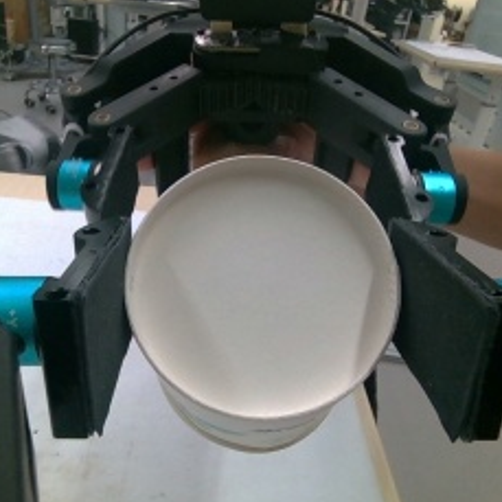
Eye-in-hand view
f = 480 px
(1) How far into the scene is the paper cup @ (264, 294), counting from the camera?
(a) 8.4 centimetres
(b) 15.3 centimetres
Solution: (a) 8.4 centimetres
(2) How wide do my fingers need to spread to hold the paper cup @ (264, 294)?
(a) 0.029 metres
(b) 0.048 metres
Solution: (b) 0.048 metres
